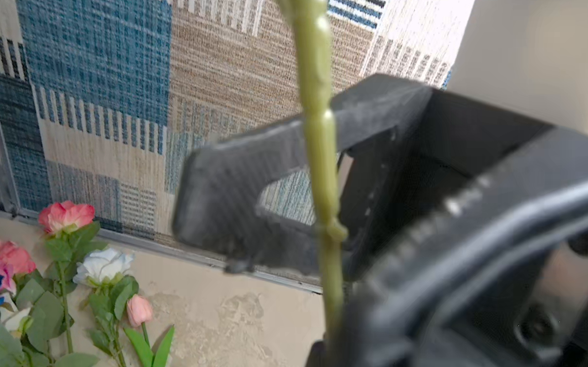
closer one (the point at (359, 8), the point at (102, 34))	the point at (359, 8)
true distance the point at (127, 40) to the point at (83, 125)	0.187m
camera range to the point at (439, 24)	0.427m
